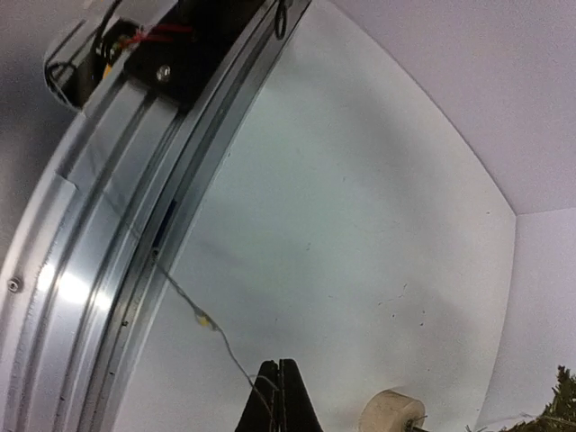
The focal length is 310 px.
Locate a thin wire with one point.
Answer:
[202,317]

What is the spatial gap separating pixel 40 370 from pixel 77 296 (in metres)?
0.069

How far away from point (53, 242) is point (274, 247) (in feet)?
0.615

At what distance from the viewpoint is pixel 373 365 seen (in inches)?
13.11

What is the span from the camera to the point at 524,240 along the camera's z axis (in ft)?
2.023

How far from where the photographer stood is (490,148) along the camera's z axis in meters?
0.509

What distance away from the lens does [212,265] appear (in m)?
0.252

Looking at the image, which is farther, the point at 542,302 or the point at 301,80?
the point at 542,302

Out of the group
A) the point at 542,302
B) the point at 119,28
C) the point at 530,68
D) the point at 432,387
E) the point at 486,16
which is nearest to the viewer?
the point at 119,28

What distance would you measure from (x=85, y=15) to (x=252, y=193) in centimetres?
23.4

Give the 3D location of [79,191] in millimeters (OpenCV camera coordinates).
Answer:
(-148, -19, 194)

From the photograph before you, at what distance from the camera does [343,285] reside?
1.047 feet

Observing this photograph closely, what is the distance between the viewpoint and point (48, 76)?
0.603 ft

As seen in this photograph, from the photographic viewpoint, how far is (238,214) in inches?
10.58

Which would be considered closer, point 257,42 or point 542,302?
point 257,42

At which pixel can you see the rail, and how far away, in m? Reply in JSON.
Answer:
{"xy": [91, 271], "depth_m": 0.195}

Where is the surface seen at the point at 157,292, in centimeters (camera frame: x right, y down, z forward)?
(-9.9, 6.1, 22.7)

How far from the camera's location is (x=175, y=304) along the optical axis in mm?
232

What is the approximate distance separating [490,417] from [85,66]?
0.904m
